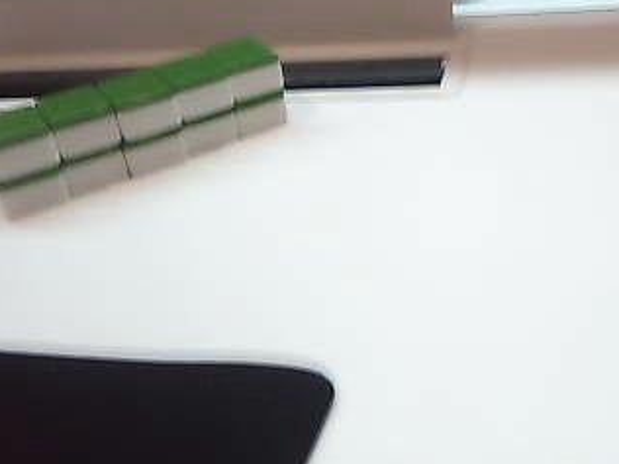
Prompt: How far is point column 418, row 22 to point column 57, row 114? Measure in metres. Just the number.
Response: 0.267

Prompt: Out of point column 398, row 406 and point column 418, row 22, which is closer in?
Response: point column 398, row 406

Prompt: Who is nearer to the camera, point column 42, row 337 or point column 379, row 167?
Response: point column 42, row 337

